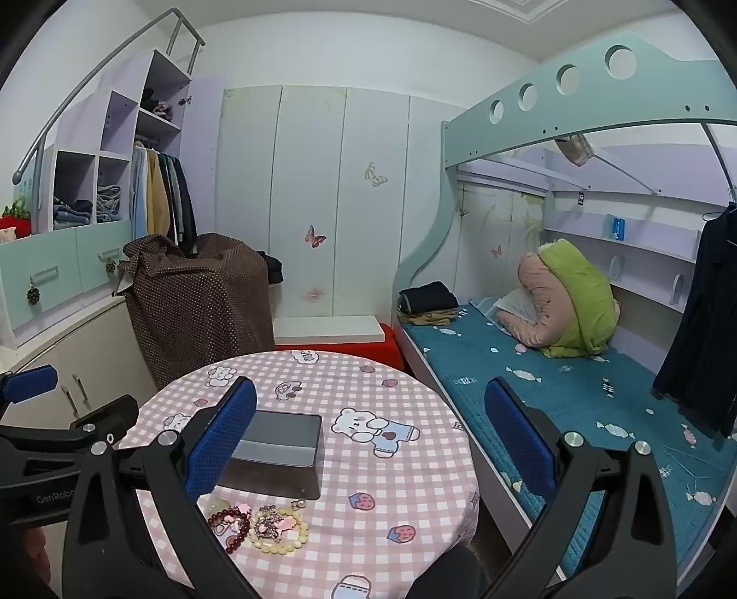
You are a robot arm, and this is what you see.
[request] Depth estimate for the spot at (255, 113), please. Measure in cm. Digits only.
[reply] 133.6
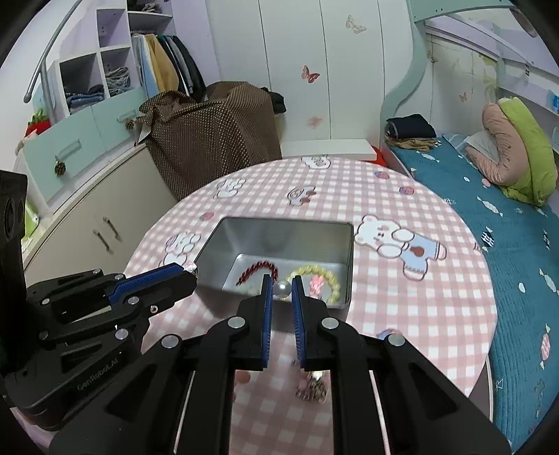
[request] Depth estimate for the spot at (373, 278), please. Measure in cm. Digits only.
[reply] 22.7
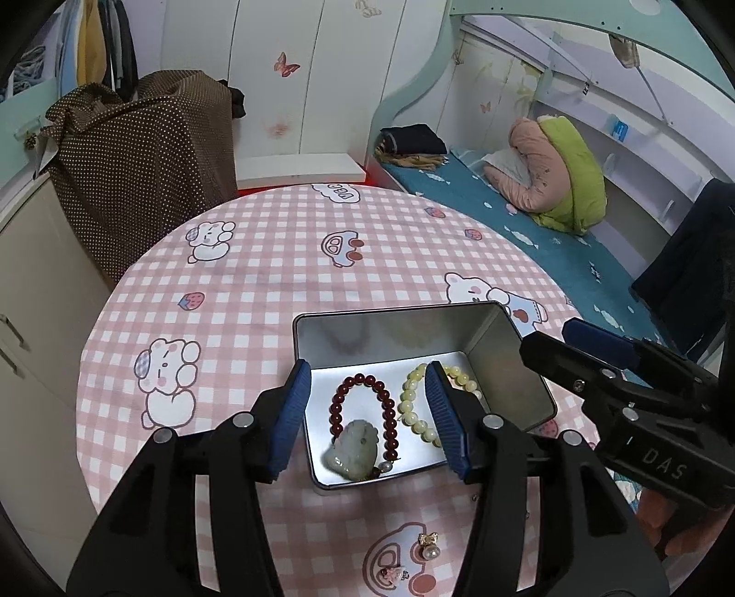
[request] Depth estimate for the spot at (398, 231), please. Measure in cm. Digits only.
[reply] 35.3
